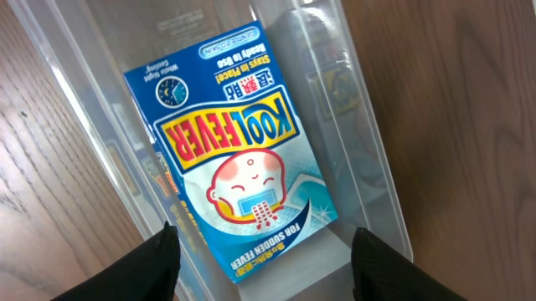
What's the approach distance from the fingertips to the container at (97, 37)? Reply in plain English.
The container is 136 mm ahead.
How far to the side of the end effector does the container lie? Reply in plain English.
121 mm left, approximately.
Do the fingers need to come up or go down in the wrist cam's view to aim at the container? Reply in plain English.
Up, as the camera sees it.
